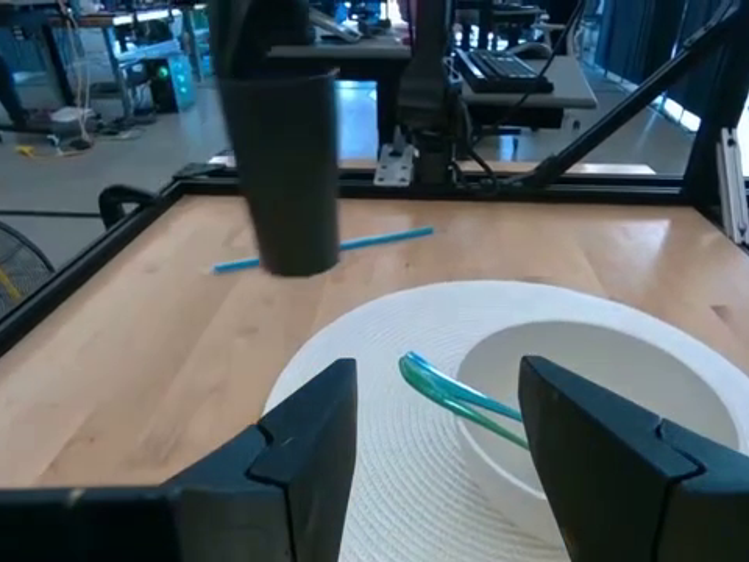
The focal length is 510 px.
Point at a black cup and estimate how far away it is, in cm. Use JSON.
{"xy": [281, 117], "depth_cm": 29.3}
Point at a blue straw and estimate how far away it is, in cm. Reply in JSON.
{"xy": [372, 241], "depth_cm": 59.9}
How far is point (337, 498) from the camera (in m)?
0.085
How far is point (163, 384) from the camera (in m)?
0.391
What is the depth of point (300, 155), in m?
0.308
